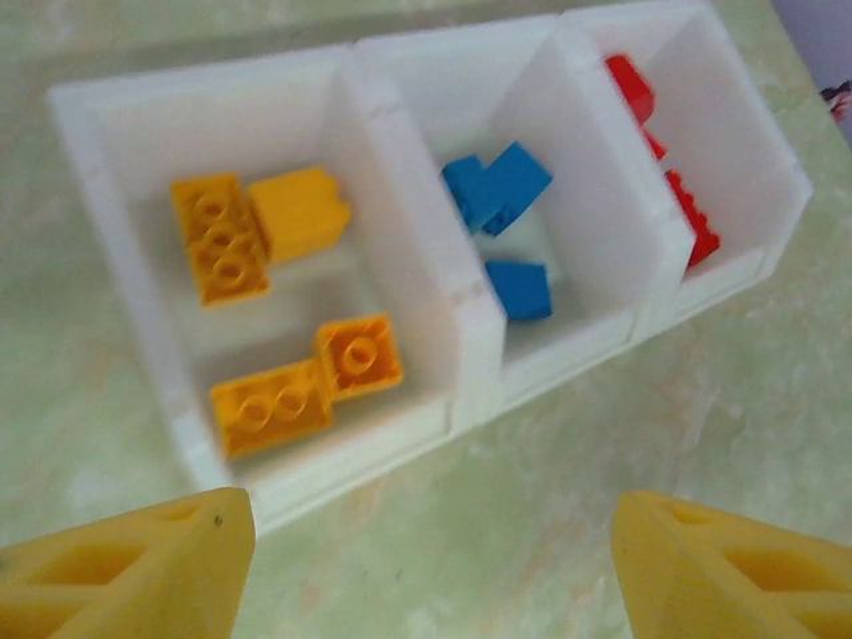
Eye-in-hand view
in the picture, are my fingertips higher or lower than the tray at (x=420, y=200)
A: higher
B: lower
B
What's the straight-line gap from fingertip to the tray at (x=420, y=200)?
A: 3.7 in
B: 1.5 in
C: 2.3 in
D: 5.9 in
D
